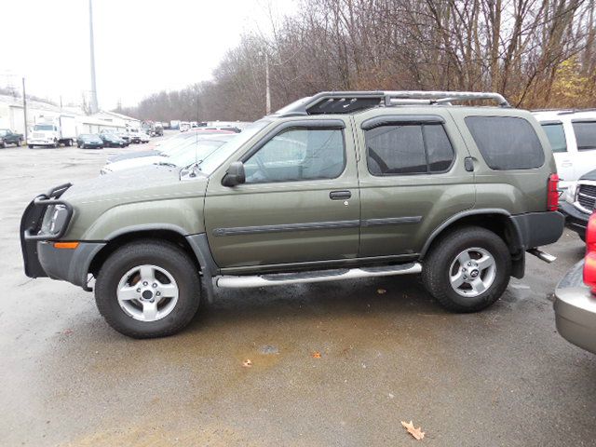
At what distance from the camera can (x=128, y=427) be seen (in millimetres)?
2826

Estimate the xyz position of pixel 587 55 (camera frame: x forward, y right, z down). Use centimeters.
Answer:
(1336, 848, -493)

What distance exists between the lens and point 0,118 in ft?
177

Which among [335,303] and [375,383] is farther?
[335,303]

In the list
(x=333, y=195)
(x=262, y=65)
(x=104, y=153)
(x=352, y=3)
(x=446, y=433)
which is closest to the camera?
(x=446, y=433)

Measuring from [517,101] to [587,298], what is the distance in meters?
11.1

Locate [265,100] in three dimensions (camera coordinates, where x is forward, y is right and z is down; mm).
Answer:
(28453, -2008, -7712)

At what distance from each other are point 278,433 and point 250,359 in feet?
3.01

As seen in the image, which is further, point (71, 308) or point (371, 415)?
point (71, 308)

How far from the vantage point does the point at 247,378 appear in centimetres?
336

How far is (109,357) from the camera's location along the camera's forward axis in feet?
12.0

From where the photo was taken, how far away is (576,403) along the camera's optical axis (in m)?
3.02

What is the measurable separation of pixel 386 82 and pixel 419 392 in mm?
13171

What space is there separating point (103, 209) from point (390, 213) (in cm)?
248

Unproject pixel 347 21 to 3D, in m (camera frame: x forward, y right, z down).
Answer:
(18.03, 1.97, -7.99)

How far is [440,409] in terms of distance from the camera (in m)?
2.98

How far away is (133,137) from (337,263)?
190 ft

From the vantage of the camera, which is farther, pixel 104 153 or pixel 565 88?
pixel 104 153

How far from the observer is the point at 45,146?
140 feet

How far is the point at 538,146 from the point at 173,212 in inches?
141

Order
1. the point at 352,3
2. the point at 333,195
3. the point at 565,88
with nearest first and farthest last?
1. the point at 333,195
2. the point at 565,88
3. the point at 352,3

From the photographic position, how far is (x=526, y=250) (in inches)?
180

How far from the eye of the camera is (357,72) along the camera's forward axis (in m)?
17.9
